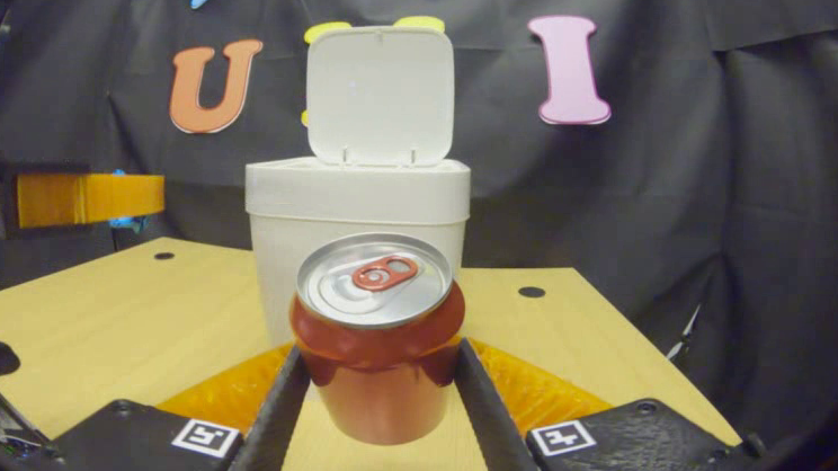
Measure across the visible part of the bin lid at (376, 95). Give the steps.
Physical size: about 19.1 cm
Endpoints: (306, 95), (453, 95)
Apparent size = 453 - 306 = 147 px
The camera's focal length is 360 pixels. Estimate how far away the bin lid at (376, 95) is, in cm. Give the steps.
Depth = focal length * physical size / apparent size = 360 * 19.1 / 147 = 46.8 cm
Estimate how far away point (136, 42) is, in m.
0.905
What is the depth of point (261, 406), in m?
0.083
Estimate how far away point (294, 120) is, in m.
0.849
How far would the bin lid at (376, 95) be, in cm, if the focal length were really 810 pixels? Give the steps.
Depth = focal length * physical size / apparent size = 810 * 19.1 / 147 = 105.2 cm
